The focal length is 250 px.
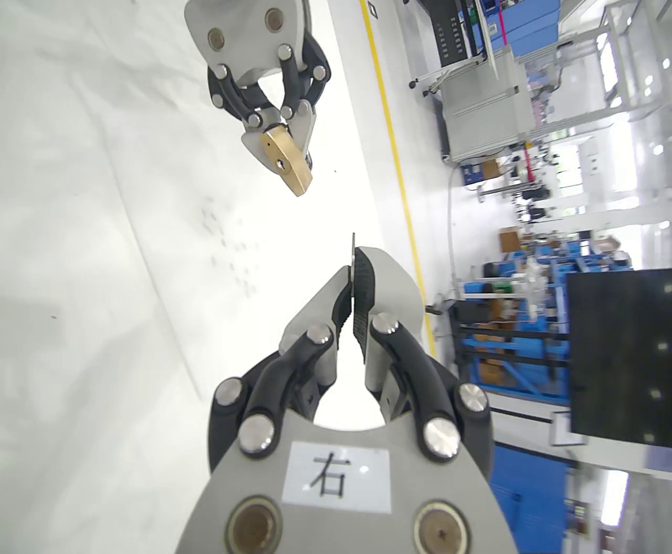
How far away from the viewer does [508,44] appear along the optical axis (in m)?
2.127

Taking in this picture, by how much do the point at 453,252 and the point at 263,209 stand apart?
9.050 feet

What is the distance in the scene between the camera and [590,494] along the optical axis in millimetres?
2130

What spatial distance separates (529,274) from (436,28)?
7.599 feet

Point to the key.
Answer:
(353, 244)

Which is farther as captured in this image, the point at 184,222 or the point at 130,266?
the point at 184,222

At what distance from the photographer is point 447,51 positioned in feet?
6.947

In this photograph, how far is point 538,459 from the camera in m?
2.632

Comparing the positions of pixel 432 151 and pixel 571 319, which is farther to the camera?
pixel 432 151

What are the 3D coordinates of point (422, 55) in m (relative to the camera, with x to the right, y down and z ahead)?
(0.794, -2.052, 2.419)

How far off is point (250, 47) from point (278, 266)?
0.236m

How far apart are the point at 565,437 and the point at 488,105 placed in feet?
9.703

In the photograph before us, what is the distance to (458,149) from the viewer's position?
2.632 m

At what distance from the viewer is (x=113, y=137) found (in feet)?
0.705

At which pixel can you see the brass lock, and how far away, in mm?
(294,170), 170 mm

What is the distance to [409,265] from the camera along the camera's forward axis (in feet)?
6.592

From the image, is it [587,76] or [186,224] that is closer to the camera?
[186,224]

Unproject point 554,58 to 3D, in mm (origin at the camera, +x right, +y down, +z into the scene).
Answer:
(1938, -1874, 2146)

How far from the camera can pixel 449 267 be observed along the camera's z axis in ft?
8.543
